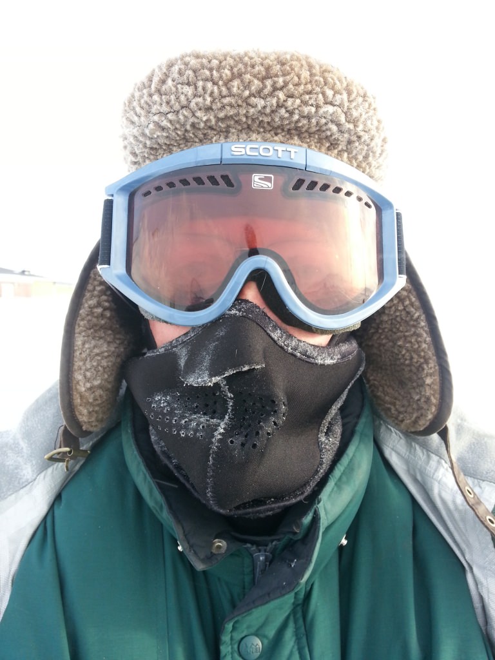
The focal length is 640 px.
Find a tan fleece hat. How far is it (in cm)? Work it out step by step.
Pixel: (253, 116)
Opposite edges: (203, 53), (396, 425)
Span in the image = sqrt((396 - 203)^2 + (425 - 53)^2) = 419 px
True span: about 26.4 cm
Distance from the camera = focal length * true span / span in the image = 640 * 26.4 / 419 = 40.3 cm
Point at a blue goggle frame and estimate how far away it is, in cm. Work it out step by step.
Pixel: (254, 263)
Opposite edges: (104, 226), (402, 242)
Span in the image = sqrt((402 - 104)^2 + (242 - 226)^2) = 298 px
True span: about 18.4 cm
Distance from the camera = focal length * true span / span in the image = 640 * 18.4 / 298 = 39.5 cm
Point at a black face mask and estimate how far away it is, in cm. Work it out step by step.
Pixel: (246, 409)
Opposite edges: (133, 395), (339, 421)
Span in the image = sqrt((339 - 133)^2 + (421 - 395)^2) = 208 px
True span: about 11.9 cm
Distance from the camera = focal length * true span / span in the image = 640 * 11.9 / 208 = 36.6 cm
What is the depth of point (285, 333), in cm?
38.6
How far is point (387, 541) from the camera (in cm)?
39.8
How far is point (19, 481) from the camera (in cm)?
41.2
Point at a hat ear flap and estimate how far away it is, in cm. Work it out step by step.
Pixel: (95, 350)
Opposite edges: (83, 436), (98, 243)
Span in the image = sqrt((98 - 83)^2 + (436 - 243)^2) = 194 px
True span: about 13.0 cm
Distance from the camera = focal length * true span / span in the image = 640 * 13.0 / 194 = 42.9 cm
